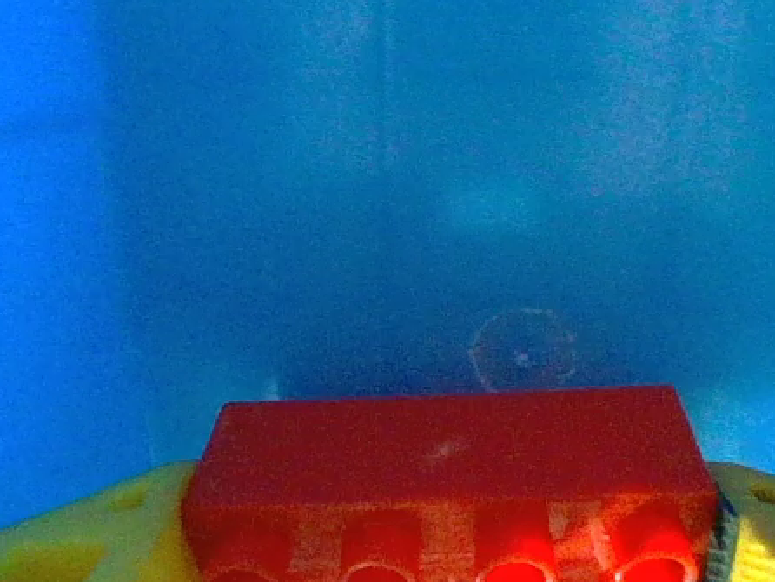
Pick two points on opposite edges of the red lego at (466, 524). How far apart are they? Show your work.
Physical size ≈ 6.2 cm
Edge pixels: (185, 524), (711, 524)
Apparent size = 711 - 185 = 526 px
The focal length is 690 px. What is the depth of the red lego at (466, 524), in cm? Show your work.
Distance = focal length · physical size / apparent size = 690 · 6.2 / 526 = 8.1 cm
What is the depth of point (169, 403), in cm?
11.0
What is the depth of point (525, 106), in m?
0.093
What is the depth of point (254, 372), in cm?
10.8
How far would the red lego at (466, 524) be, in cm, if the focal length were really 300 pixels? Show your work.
Distance = focal length · physical size / apparent size = 300 · 6.2 / 526 = 3.5 cm
